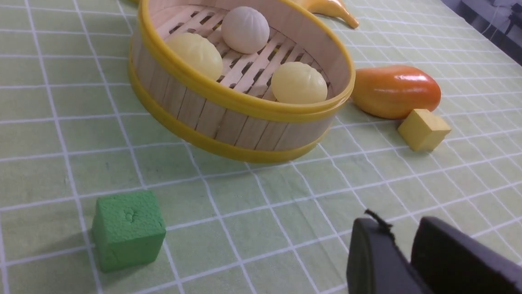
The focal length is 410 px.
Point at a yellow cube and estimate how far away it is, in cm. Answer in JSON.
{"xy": [423, 130], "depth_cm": 45.0}
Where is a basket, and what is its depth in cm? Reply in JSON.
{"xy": [224, 114], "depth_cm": 33.1}
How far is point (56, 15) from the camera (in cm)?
41.5
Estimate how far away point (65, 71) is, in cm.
36.5
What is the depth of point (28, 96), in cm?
33.2
